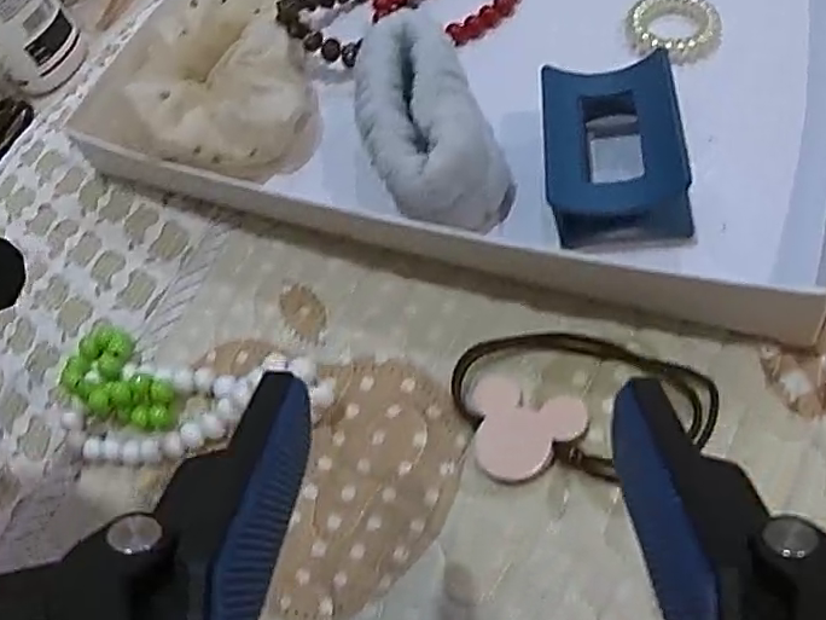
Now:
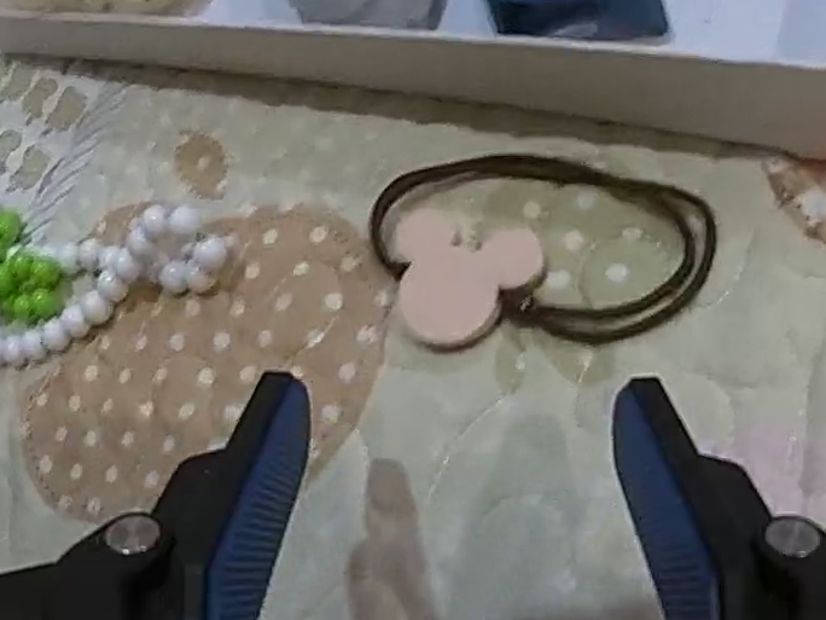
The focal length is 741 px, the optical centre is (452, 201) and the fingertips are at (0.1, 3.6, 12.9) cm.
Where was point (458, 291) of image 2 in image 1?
[521, 441]
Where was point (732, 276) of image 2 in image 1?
[727, 438]
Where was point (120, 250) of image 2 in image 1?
[236, 382]
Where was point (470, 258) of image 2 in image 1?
[532, 417]
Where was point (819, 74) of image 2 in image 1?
[805, 295]
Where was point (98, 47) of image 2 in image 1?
[202, 192]
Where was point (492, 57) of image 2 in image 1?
[556, 263]
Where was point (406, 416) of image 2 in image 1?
[475, 532]
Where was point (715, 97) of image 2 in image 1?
[725, 302]
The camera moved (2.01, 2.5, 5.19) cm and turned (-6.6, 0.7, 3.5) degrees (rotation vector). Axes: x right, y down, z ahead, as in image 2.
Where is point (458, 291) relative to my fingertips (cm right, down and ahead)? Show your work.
Match in image 1: (521, 441)
Lens distortion: small
Corrected for the turn = (521, 441) rotated by (6.6, -0.7, -3.5) degrees = (522, 345)
Shift in x = 522 - 458 = 64 px
Pixels from centre = 522 - 452 = 70 px
Depth = (focal length · move right - pixels from centre · move ahead) / shift = (741 · 2.01 - 70 · 5.19) / 64 = (1489.41 - 363.3) / 64 = 1126.11 / 64 = 17.6 cm
Right of the camera = (x - centre x) · depth / focal length = (458 - 452) · 17.6 / 741 = 0.1 cm
Down from the camera = (y - centre y) · depth / focal length = (291 - 201) · 17.6 / 741 = 2.1 cm
From the fingertips = (right, down, depth) - fingertips = (0.1, 2.1, 17.6) - (0.1, 3.6, 12.9) = (0.0, -1.5, 4.7) cm
Would closing now pinch that exact spot? no
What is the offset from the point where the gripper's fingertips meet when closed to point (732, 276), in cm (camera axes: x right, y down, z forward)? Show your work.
Match in image 1: (727, 438)
Lens distortion: too large to triangulate
Depth ≈ 15.7 cm
Right of the camera ≈ 6.3 cm
Down from the camera ≈ 1.7 cm
From the fingertips = (right, down, depth) - fingertips = (6.3, 1.7, 15.7) - (0.1, 3.6, 12.9) = (6.2, -1.9, 2.8) cm
Would closing now pinch that exact spot? no
